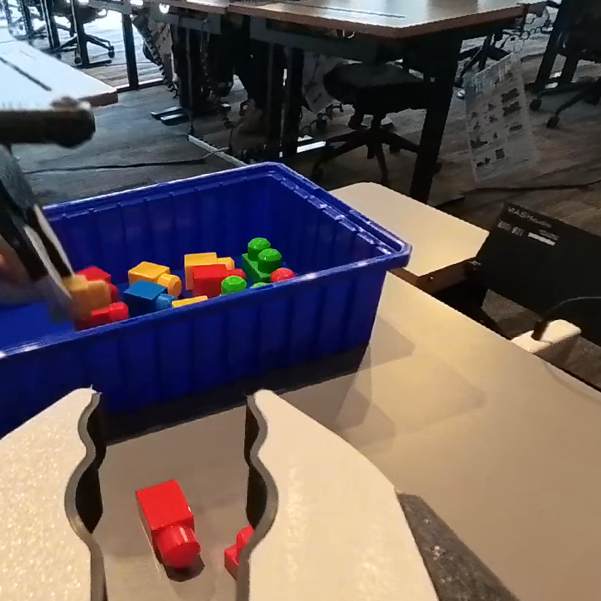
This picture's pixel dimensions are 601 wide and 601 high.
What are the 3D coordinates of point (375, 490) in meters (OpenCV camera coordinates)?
(0.013, 0.033, 0.094)

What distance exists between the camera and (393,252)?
547 mm

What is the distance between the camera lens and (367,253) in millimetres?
577

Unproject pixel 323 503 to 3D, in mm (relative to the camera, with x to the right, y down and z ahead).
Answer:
(4, 34, 89)

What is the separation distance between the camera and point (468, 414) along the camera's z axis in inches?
19.96

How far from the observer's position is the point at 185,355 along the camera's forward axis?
47.5cm

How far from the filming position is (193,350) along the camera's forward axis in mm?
476

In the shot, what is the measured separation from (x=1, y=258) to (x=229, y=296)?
0.626 feet

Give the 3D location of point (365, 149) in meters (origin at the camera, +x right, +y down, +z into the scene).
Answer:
(0.324, -0.808, 3.648)

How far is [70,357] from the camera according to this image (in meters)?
0.415

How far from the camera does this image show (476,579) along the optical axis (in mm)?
78

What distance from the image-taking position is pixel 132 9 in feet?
14.777

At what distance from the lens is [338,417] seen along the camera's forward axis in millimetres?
492
